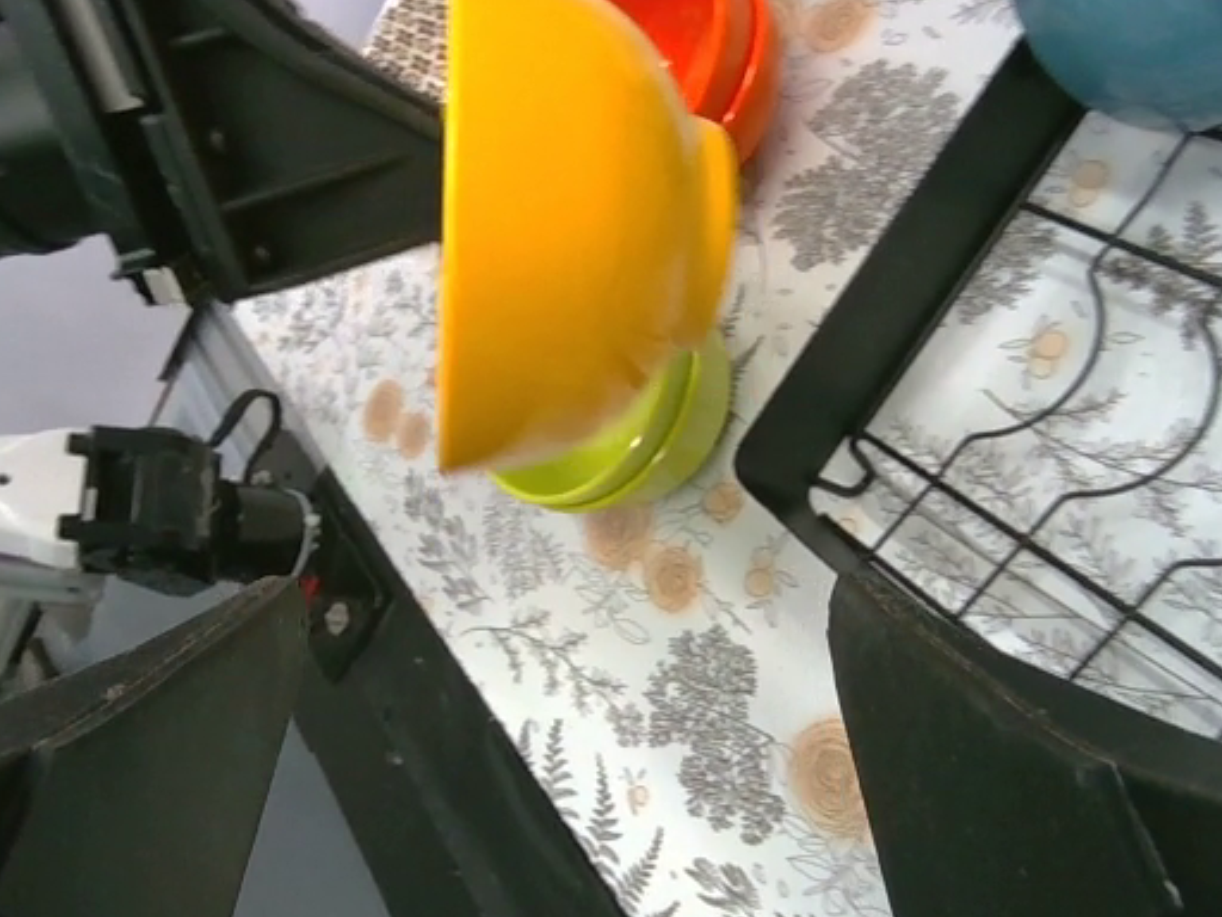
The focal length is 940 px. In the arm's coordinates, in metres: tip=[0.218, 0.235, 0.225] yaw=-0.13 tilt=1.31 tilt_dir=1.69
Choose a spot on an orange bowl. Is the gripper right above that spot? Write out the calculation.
Orange bowl: pixel (755, 101)
Going straight down, the gripper lands at: (1024, 700)
Gap right in the image ~ -0.047 m
Gap up in the image ~ 0.227 m
Image right, in the arm's axes = (cos(yaw), sin(yaw)) = (cos(-0.13), sin(-0.13)) = (0.992, -0.130)
Image up, in the arm's axes = (-sin(yaw), cos(yaw)) = (0.130, 0.992)
Move = gap right * image right + gap up * image up = -0.047 * (0.992, -0.130) + 0.227 * (0.130, 0.992) = (-0.017, 0.231) m
Target = tip + move = (0.218, 0.235) + (-0.017, 0.231) = (0.201, 0.466) m
Distance to move = sqrt((-0.017)**2 + 0.231**2) = 0.232 m
Lined up (within 0.02 m)? 0.232 >= 0.02, so no
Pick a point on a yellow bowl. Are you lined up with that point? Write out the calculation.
Yellow bowl: pixel (590, 192)
Going straight down, the gripper lands at: (1024, 700)
Gap right in the image ~ 0.011 m (measured in the arm's xy plane; from this camera angle, the point appears left of the landing spot)
Gap up in the image ~ 0.068 m
Image right, in the arm's axes = (cos(yaw), sin(yaw)) = (cos(-0.13), sin(-0.13)) = (0.992, -0.130)
Image up, in the arm's axes = (-sin(yaw), cos(yaw)) = (0.130, 0.992)
Move = gap right * image right + gap up * image up = 0.011 * (0.992, -0.130) + 0.068 * (0.130, 0.992) = (0.020, 0.066) m
Target = tip + move = (0.218, 0.235) + (0.020, 0.066) = (0.238, 0.301) m
Distance to move = sqrt(0.020**2 + 0.066**2) = 0.069 m
Lined up (within 0.02 m)? 0.069 >= 0.02, so no
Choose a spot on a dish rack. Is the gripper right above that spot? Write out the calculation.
Dish rack: pixel (1046, 440)
Going straight down, the gripper lands at: (1024, 700)
Gap right in the image ~ 0.021 m
Gap up in the image ~ 0.081 m
Image right, in the arm's axes = (cos(yaw), sin(yaw)) = (cos(-0.13), sin(-0.13)) = (0.992, -0.130)
Image up, in the arm's axes = (-sin(yaw), cos(yaw)) = (0.130, 0.992)
Move = gap right * image right + gap up * image up = 0.021 * (0.992, -0.130) + 0.081 * (0.130, 0.992) = (0.031, 0.078) m
Target = tip + move = (0.218, 0.235) + (0.031, 0.078) = (0.249, 0.313) m
Distance to move = sqrt(0.031**2 + 0.078**2) = 0.084 m
Lined up (within 0.02 m)? 0.084 >= 0.02, so no
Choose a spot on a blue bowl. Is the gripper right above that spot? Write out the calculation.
Blue bowl: pixel (1180, 10)
Going straight down, the gripper lands at: (1024, 700)
Gap right in the image ~ 0.090 m
Gap up in the image ~ 0.149 m
Image right, in the arm's axes = (cos(yaw), sin(yaw)) = (cos(-0.13), sin(-0.13)) = (0.992, -0.130)
Image up, in the arm's axes = (-sin(yaw), cos(yaw)) = (0.130, 0.992)
Move = gap right * image right + gap up * image up = 0.090 * (0.992, -0.130) + 0.149 * (0.130, 0.992) = (0.109, 0.136) m
Target = tip + move = (0.218, 0.235) + (0.109, 0.136) = (0.327, 0.371) m
Distance to move = sqrt(0.109**2 + 0.136**2) = 0.174 m
Lined up (within 0.02 m)? 0.174 >= 0.02, so no
